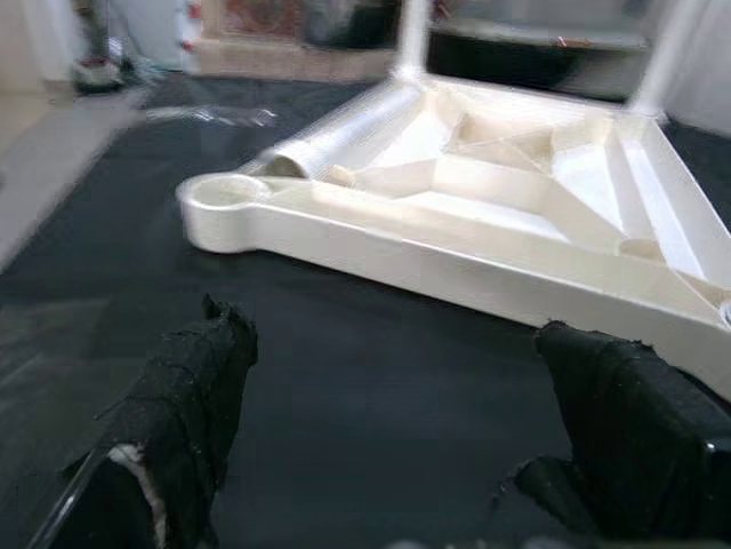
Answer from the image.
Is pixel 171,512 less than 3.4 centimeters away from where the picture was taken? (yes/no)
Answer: No
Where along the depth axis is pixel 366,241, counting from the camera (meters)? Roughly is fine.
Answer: 0.28 meters
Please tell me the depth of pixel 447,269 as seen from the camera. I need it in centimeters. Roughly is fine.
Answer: 27 centimeters
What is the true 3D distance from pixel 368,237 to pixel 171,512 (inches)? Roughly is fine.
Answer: 9 inches
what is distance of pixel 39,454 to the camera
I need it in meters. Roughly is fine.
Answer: 0.18 meters
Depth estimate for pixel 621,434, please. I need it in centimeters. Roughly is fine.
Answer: 8 centimeters
